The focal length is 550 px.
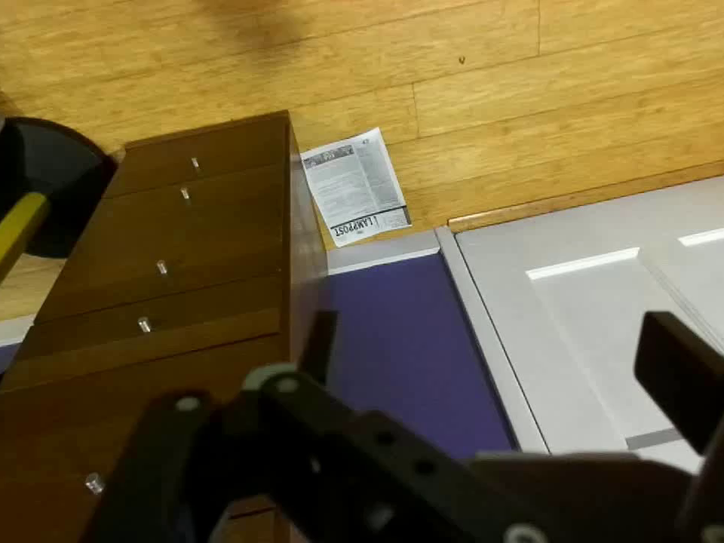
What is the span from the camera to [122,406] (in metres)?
0.619

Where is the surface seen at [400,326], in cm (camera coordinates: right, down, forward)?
(8.8, 12.5, 124.3)

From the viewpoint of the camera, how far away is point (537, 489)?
8.8 centimetres

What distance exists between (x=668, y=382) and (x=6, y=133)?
137.4cm

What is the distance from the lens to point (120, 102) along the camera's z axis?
1215mm

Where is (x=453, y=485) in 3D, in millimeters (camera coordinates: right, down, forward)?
(13, 31, 80)

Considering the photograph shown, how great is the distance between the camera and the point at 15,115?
120.8 centimetres

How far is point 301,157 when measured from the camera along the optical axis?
132.9 centimetres

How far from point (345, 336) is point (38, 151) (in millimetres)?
773

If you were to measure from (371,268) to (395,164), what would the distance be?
273mm

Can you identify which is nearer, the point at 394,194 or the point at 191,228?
the point at 191,228

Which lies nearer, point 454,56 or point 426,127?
point 454,56

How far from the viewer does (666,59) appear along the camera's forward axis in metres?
1.277

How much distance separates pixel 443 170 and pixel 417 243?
204mm

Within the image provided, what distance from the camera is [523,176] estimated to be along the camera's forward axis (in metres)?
1.425

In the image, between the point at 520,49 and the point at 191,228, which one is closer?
the point at 191,228

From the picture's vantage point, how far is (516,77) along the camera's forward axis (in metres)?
1.269

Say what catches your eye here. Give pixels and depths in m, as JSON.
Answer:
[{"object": "printed sheet", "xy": [356, 189], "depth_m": 1.393}]
